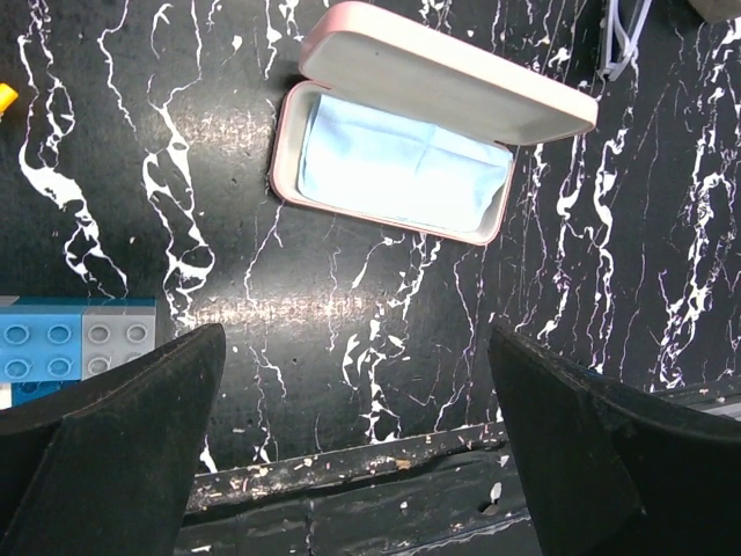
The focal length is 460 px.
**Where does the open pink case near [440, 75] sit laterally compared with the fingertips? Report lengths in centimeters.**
right: 4.0

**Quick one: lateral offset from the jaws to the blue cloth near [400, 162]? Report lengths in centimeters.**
right: 2.5

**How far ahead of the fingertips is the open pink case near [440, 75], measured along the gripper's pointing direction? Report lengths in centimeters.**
13.8

